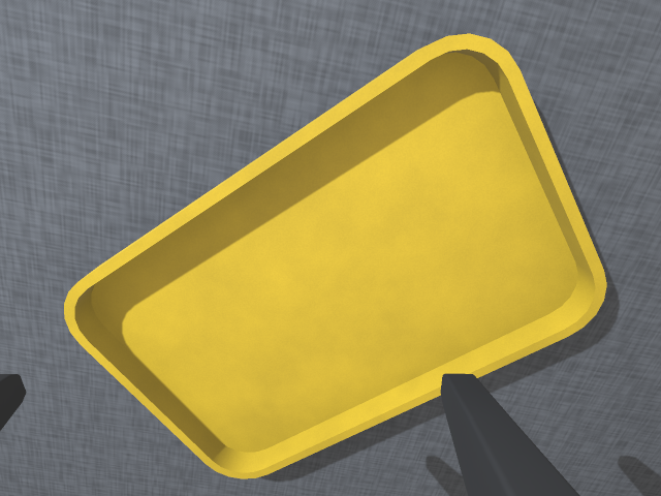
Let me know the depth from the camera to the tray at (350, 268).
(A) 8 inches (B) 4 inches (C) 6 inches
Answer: A
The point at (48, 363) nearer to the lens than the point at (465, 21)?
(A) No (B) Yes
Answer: A
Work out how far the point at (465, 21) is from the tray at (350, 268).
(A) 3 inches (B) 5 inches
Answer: B
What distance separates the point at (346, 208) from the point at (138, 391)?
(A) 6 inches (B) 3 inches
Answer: A
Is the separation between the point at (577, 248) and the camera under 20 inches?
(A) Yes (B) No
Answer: A
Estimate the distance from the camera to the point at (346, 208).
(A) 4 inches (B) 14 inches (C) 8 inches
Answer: C
